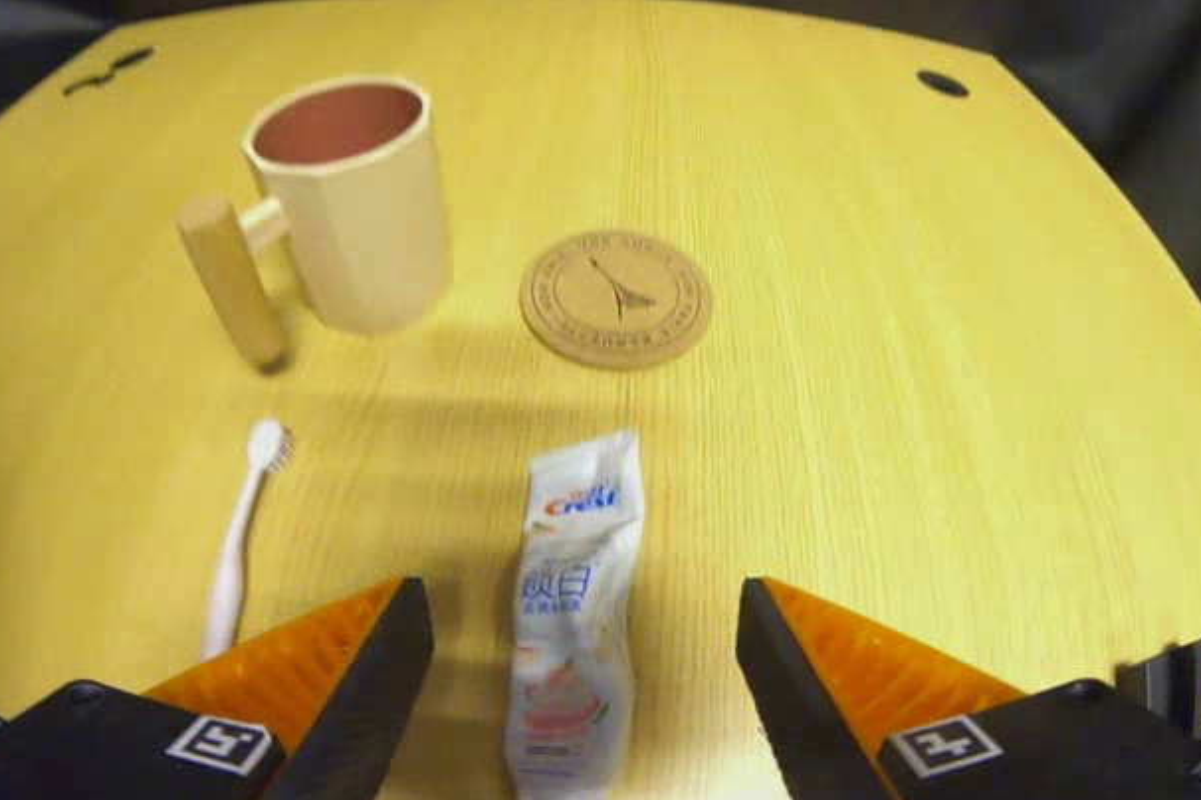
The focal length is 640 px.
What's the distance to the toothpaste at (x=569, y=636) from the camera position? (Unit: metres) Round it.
Roughly 0.16m.

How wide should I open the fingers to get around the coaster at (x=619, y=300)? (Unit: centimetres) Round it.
Probably around 9cm.

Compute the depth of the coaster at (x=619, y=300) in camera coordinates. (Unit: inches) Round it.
It's about 11in away.

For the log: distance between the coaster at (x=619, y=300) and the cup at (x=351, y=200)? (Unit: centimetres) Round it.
Around 13cm, point to point.

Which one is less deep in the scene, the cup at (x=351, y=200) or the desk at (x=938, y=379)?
The closer one is the cup.

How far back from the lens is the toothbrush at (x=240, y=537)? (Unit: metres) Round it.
Close to 0.20m.

